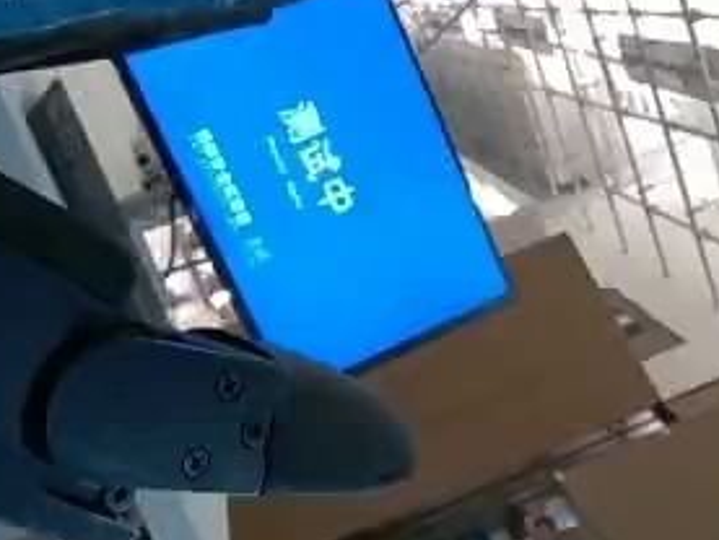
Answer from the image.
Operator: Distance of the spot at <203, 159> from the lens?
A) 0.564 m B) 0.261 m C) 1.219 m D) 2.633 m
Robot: C)
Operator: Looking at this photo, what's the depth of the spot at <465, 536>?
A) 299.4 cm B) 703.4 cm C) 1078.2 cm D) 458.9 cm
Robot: A)
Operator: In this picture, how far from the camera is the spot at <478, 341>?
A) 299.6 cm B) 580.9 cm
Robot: A)
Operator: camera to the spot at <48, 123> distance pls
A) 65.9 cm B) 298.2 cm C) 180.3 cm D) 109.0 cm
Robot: D)
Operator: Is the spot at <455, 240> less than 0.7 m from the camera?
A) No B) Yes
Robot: A)
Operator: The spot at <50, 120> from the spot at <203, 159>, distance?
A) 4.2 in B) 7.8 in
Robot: B)
